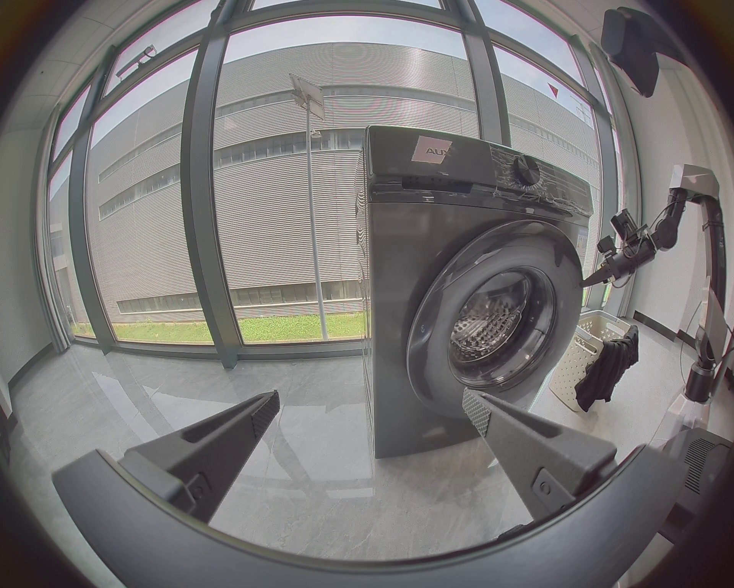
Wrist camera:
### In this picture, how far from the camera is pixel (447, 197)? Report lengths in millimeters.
Roughly 279 mm

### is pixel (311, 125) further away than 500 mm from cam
Yes

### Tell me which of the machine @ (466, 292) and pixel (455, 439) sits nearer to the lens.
The machine @ (466, 292)

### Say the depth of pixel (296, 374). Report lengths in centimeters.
Roughly 92.5 cm

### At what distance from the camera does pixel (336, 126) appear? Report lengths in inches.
Roughly 29.1 in

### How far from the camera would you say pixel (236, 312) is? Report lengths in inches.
Roughly 39.6 in

